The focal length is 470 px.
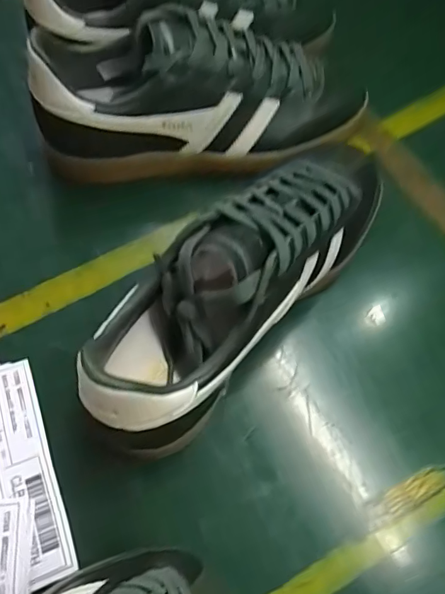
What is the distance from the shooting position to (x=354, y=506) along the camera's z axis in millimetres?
285

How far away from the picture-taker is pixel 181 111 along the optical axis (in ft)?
1.093

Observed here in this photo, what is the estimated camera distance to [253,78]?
0.336m

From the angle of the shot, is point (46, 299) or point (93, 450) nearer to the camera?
point (93, 450)

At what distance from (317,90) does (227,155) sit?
3.42 inches

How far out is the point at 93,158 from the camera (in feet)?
1.166

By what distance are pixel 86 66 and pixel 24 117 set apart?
91 mm

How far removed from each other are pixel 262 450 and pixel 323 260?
124 millimetres

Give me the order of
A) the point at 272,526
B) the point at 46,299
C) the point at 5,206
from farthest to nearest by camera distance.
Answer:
the point at 5,206 > the point at 46,299 > the point at 272,526

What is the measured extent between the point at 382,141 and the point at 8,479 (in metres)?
0.374

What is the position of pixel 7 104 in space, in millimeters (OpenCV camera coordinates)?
(-187, -166, 410)

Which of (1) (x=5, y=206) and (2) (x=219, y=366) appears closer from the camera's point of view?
(2) (x=219, y=366)

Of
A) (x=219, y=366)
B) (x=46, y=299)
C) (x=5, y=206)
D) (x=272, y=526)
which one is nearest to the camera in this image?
(x=219, y=366)

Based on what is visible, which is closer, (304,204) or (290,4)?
(304,204)

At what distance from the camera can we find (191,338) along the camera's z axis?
0.872ft

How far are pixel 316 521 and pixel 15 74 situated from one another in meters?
0.435

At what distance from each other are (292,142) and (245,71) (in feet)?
0.217

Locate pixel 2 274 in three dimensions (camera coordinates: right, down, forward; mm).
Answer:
(-163, -17, 351)

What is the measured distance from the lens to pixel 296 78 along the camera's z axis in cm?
35.7

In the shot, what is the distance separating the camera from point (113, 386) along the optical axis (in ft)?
0.692

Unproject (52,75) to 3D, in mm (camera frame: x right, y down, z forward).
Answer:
(-108, -141, 301)

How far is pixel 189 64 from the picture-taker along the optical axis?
12.31 inches

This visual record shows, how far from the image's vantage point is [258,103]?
0.349 meters
